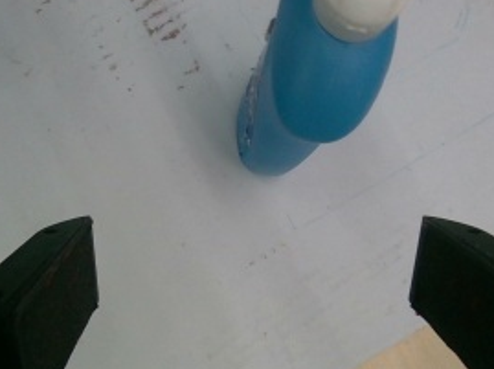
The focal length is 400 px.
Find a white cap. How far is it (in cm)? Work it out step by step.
Position in the image: (355, 17)
Endpoints: (318, 18), (395, 18)
Size in the image = 395 - 318 = 77 px
True size ≈ 2.8 cm
Depth = focal length × true size / size in the image = 400 × 2.8 / 77 = 14.5 cm
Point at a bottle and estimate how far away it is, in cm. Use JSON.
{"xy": [318, 78], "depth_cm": 16.6}
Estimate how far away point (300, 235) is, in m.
0.326
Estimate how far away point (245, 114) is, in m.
0.278
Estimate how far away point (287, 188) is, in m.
0.327
